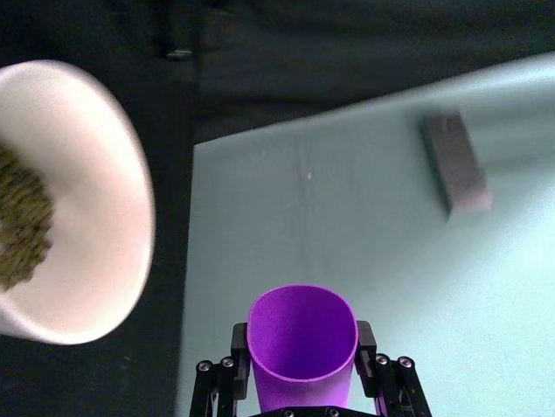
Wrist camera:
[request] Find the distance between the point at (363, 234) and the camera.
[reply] Estimated at 76.9 cm.
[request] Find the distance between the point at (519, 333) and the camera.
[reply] Estimated at 64.3 cm.
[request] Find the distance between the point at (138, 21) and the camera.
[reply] Estimated at 41.8 cm.
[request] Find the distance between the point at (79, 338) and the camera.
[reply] Estimated at 15.2 cm.
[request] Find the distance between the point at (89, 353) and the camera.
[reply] Estimated at 27.4 cm.
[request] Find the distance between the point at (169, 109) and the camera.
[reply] Estimated at 48.2 cm.
